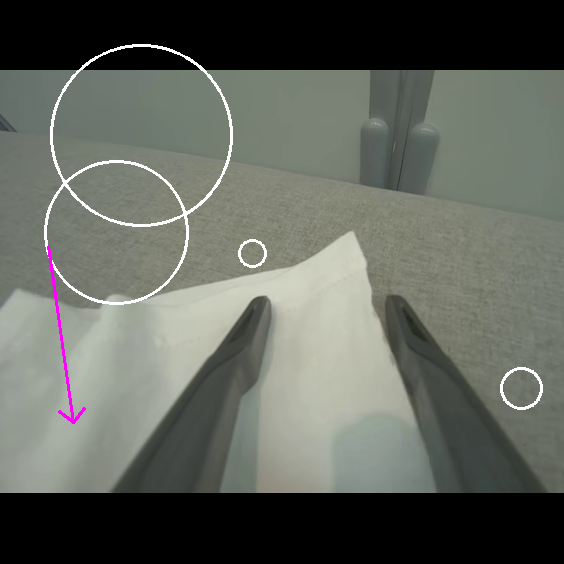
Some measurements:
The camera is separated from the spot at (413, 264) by 11 centimeters.
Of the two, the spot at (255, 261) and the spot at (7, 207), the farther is the spot at (7, 207).
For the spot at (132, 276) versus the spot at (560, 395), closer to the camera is the spot at (560, 395).
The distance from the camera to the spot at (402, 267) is 11 centimeters.
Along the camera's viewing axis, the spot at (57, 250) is 14 centimeters out.
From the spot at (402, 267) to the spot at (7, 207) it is 21 centimeters.
